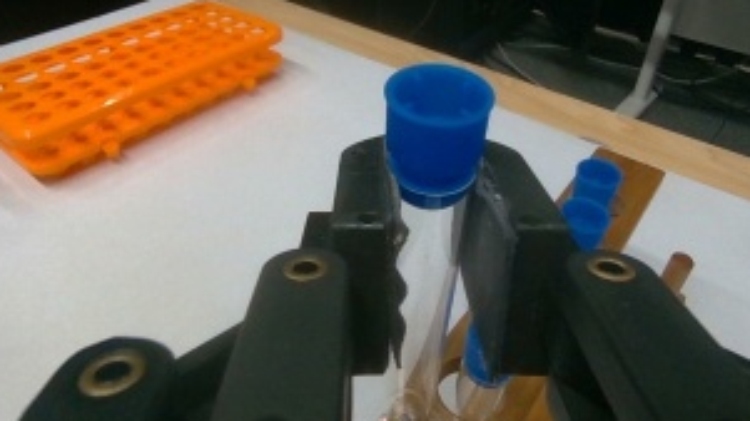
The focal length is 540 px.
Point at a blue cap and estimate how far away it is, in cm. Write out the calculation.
Pixel: (437, 95)
Endpoints: (438, 66), (438, 208)
Apparent size = 208 - 66 = 142 px
Real size ~ 2.1 cm
Distance from the camera = focal length * real size / apparent size = 540 * 2.1 / 142 = 8.0 cm
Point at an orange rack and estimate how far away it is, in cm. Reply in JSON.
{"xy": [78, 98], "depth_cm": 39.5}
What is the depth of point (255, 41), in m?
0.48
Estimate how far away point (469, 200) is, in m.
0.08
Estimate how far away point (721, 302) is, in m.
0.31
